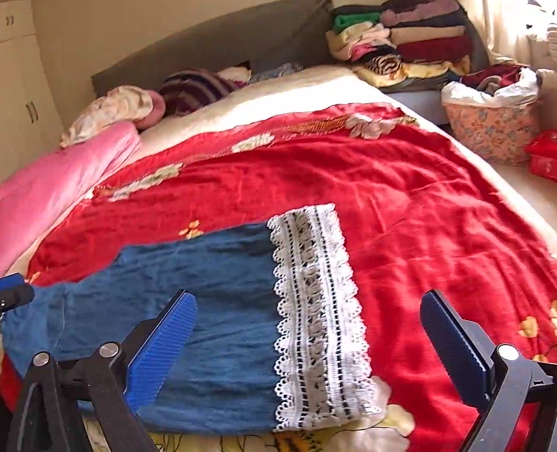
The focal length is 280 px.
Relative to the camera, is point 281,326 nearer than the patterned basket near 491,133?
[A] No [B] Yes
[B]
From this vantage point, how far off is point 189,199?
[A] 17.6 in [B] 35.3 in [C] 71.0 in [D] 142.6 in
[A]
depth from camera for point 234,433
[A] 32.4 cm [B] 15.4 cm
[B]
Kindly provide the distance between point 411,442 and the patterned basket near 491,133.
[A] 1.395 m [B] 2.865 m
[A]
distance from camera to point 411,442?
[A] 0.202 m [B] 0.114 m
[B]
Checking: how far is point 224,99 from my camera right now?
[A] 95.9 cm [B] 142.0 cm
[B]
